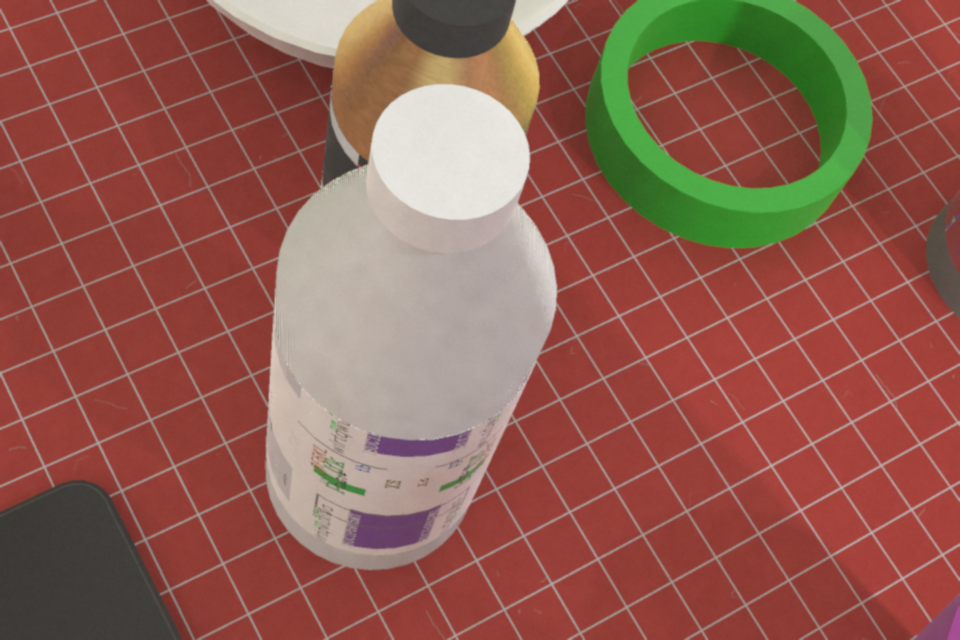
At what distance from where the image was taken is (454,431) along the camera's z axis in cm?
31.9

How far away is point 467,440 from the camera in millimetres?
329

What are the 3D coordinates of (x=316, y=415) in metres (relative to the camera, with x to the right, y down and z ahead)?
(-0.037, 0.022, 0.325)

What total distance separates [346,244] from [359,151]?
0.095 meters

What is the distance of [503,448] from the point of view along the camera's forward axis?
434 mm

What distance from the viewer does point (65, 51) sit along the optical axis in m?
0.471

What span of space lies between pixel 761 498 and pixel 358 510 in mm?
140

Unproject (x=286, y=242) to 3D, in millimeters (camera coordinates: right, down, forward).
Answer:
(-42, -17, 313)

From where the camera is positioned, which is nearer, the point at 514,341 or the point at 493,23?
the point at 514,341

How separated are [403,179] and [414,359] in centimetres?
4.6

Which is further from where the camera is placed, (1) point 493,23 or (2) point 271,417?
(2) point 271,417

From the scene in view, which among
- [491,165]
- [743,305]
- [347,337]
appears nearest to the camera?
[491,165]

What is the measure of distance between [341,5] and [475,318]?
23.2cm

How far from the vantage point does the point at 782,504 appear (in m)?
0.440

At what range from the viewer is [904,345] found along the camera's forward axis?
18.59 inches

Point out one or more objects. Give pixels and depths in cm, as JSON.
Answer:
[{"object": "bottle", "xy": [405, 331], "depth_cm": 29.1}]

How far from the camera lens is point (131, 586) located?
391 millimetres

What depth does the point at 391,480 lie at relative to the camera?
0.343 m
